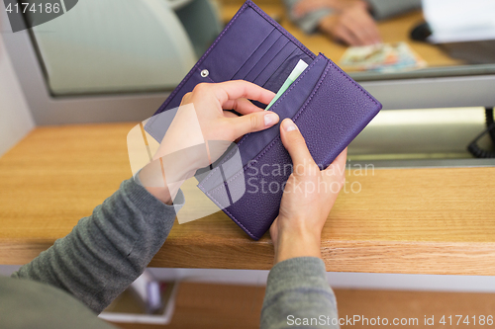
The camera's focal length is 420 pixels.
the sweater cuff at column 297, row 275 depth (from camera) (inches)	20
